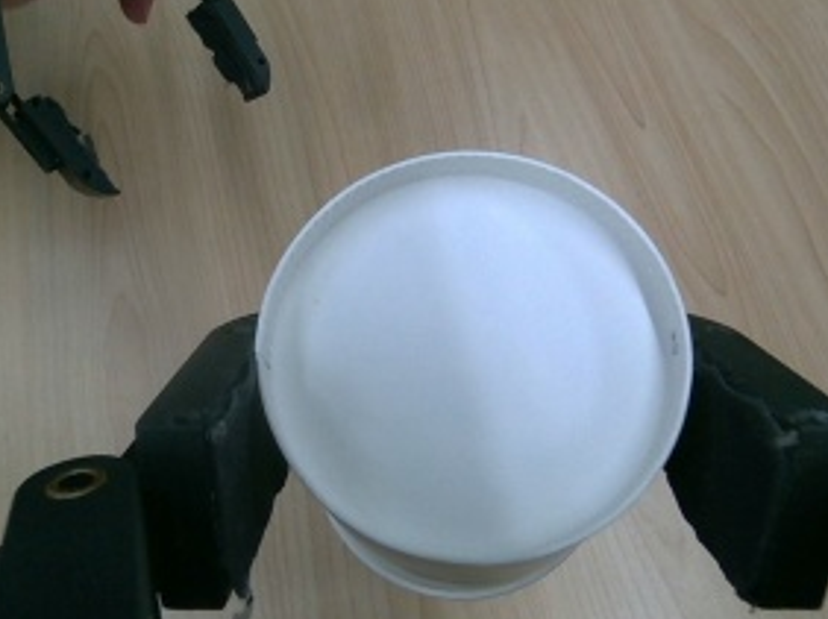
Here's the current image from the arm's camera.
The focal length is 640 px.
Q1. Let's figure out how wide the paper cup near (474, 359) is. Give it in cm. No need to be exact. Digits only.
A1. 5

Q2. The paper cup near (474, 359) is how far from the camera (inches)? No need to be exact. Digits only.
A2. 3

